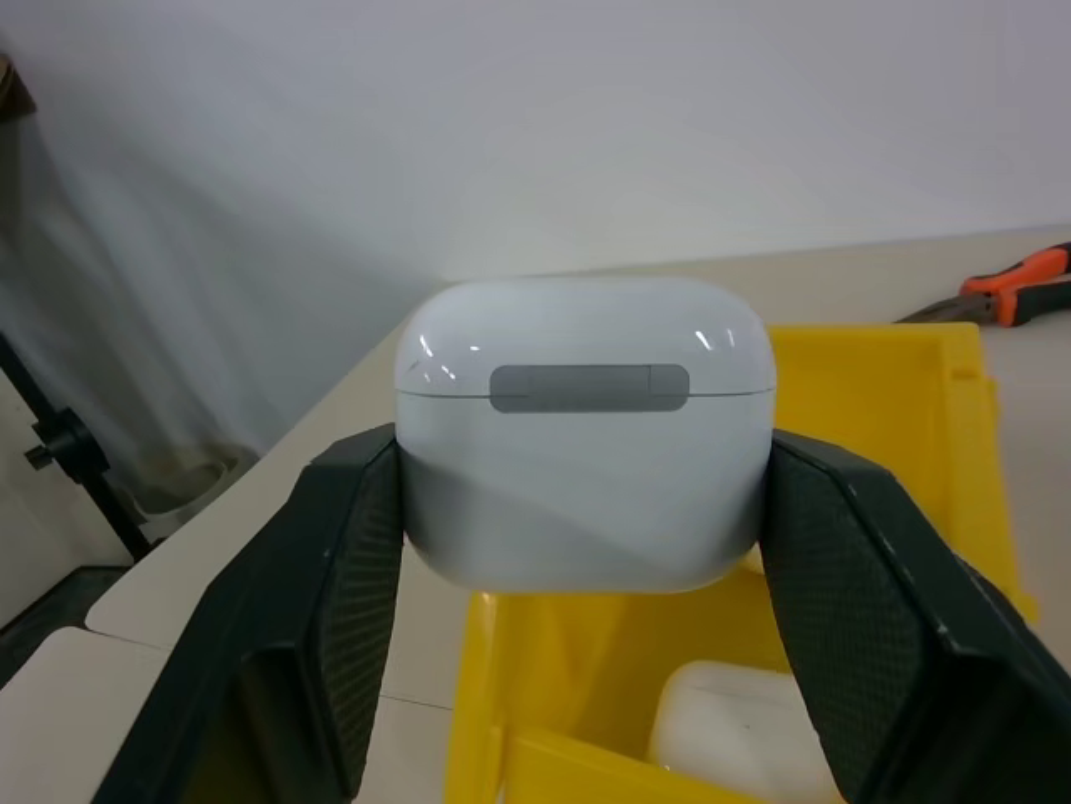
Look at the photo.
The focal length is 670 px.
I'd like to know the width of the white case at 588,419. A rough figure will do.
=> 5 cm
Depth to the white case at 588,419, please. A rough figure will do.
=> 9 cm
